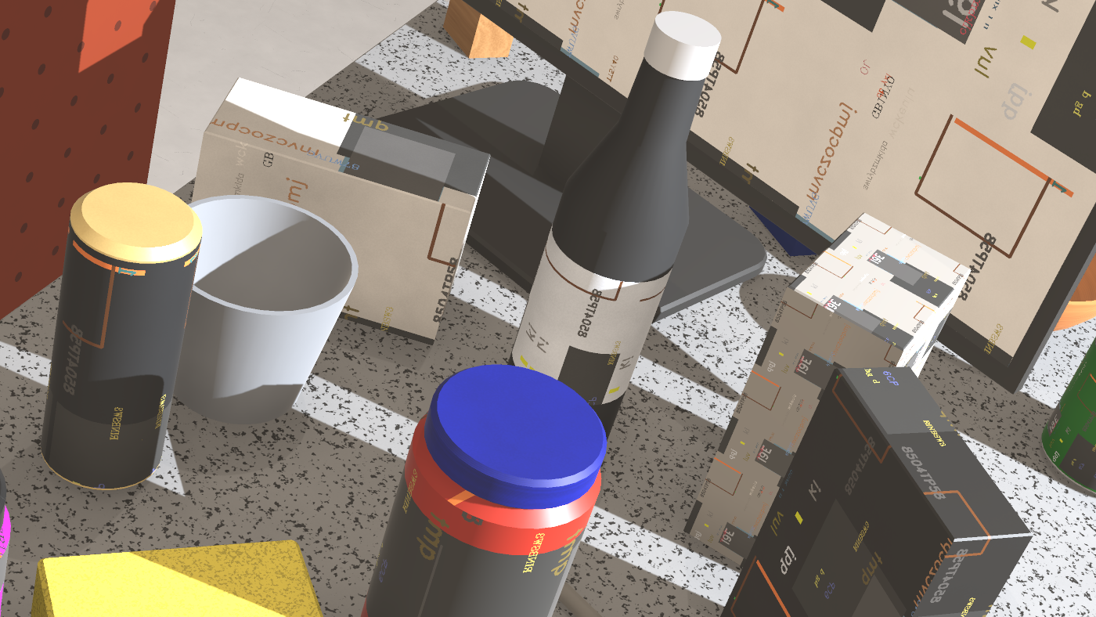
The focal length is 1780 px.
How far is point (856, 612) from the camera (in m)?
0.70
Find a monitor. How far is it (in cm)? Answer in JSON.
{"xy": [823, 142], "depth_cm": 92.0}
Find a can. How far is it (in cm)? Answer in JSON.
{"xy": [119, 333], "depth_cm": 72.5}
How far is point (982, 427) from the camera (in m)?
1.00
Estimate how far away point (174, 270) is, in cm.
71.7
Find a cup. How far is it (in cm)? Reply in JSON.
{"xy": [259, 273], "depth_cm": 87.0}
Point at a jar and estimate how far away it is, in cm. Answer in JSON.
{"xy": [490, 499], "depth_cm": 64.4}
